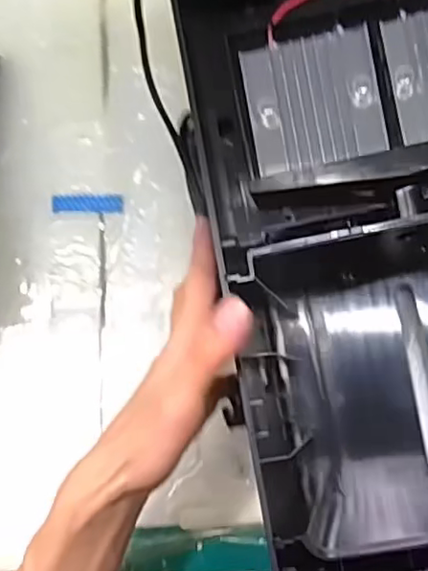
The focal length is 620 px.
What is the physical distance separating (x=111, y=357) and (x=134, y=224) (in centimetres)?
9.5

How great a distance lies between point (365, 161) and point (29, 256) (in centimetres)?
25.5

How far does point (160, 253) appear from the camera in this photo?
0.45 meters

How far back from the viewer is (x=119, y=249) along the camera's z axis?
0.45 meters

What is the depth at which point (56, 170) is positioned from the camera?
0.46 meters

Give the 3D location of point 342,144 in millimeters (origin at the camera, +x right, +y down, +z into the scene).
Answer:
(65, -69, 312)

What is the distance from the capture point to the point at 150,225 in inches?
17.66

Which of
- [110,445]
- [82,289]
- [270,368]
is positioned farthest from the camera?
[82,289]

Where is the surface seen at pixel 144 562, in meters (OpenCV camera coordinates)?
(-0.050, 0.199, 0.428)

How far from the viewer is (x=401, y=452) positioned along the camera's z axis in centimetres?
38.3

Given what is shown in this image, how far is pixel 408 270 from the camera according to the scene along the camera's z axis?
40.3 centimetres

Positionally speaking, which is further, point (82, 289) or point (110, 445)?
point (82, 289)

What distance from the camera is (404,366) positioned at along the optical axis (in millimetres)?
392

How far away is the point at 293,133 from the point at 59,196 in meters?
0.20

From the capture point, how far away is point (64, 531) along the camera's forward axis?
299 millimetres

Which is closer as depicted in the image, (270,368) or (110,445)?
(110,445)

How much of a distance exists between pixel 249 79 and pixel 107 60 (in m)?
0.17

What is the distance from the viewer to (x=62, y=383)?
451mm

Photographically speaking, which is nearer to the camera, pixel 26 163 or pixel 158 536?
pixel 158 536

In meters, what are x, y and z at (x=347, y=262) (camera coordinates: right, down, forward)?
(0.089, -0.014, 0.405)

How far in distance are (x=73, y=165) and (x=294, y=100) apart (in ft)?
0.64

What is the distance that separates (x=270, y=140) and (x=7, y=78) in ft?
0.78

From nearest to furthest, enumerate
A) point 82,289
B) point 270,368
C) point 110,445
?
point 110,445 < point 270,368 < point 82,289
